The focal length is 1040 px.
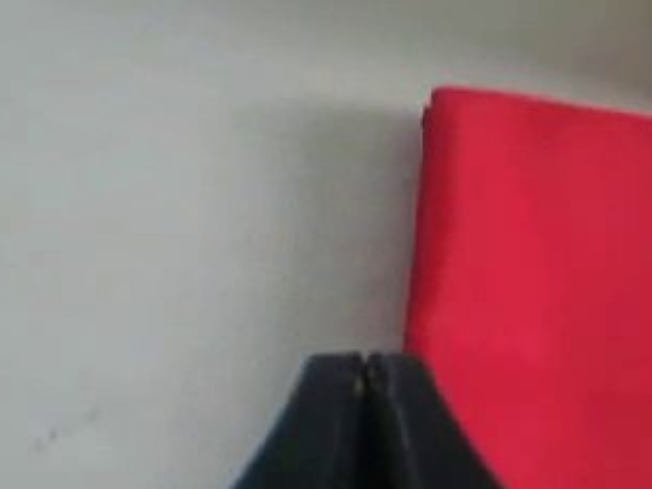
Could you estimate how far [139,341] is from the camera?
389 mm

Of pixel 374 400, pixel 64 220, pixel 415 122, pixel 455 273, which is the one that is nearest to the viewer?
pixel 374 400

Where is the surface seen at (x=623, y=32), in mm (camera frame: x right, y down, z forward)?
(147, -104, 505)

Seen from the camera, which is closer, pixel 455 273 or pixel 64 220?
pixel 455 273

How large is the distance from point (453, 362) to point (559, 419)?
0.041 meters

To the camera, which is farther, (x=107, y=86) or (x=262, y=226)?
(x=107, y=86)

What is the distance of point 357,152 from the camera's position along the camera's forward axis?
0.449m

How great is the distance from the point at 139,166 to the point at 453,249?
140mm

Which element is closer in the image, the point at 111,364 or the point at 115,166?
the point at 111,364

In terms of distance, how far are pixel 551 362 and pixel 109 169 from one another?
0.195 metres

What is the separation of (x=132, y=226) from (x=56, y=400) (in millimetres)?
78

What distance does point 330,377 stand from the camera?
110 millimetres

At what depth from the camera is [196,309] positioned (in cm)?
39.8

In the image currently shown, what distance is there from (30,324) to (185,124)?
0.113 m

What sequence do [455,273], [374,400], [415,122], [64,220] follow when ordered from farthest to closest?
[415,122] → [64,220] → [455,273] → [374,400]

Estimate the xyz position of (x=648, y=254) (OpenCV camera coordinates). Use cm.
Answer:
(12.5, 0.4, 40.4)

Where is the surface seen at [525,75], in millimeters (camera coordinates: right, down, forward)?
(94, -79, 483)

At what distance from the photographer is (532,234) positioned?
0.399 metres

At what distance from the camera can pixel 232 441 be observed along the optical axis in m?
0.368

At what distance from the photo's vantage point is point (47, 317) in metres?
0.393

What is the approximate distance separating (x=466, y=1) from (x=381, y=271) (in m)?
0.174

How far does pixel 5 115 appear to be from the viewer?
452 mm

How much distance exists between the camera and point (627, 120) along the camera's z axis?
1.412ft
